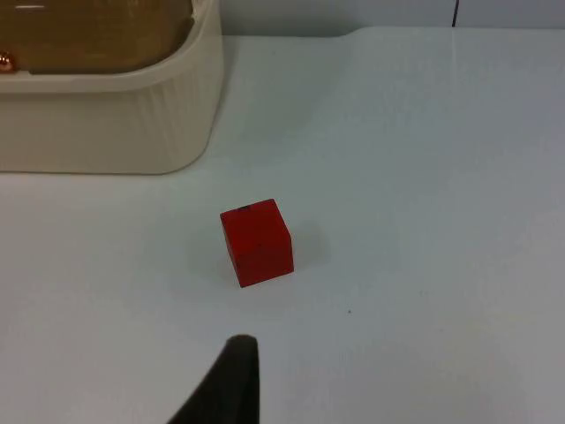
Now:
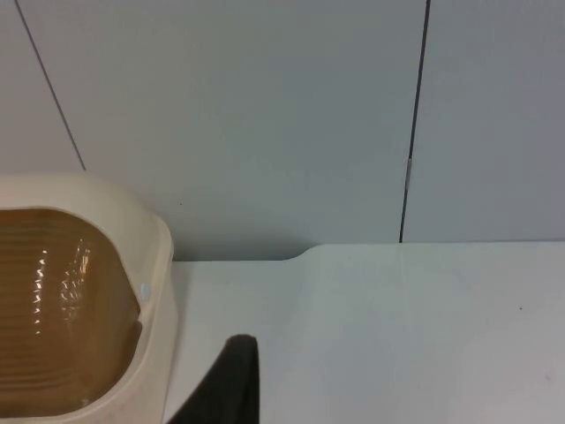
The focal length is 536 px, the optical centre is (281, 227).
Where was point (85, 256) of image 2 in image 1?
out of view
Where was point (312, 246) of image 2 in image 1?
[360, 26]
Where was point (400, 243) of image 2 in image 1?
[453, 27]
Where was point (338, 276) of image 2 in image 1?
[385, 53]
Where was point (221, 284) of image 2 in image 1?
[266, 54]
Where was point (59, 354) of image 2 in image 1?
[117, 13]
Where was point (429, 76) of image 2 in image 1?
out of view
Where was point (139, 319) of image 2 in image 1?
[192, 16]
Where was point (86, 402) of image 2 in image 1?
[140, 64]
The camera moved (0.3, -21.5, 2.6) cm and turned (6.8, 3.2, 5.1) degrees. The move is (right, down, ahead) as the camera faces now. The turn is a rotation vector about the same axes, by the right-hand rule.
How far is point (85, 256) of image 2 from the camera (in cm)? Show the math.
Match in image 1: out of view, so can't triangulate
Depth by eye: about 46.5 cm
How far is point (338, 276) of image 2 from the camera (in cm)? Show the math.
Match in image 1: (385, 53)
Lens distortion: small
With the camera's turn undone = (385, 53) rotated by (-6.8, -3.2, -5.1) degrees = (339, 115)
Disparity in y = 115 - 276 = -161 px
Pixels from centre = 115 - 227 = -112 px
Depth = (focal length * move down - pixels from centre * move ahead) / disparity = (536 * (-21.5) - (-112) * 2.6) / (-161) = (-11524 - (-291.2)) / (-161) = -11232.8 / (-161) = 69.8 cm
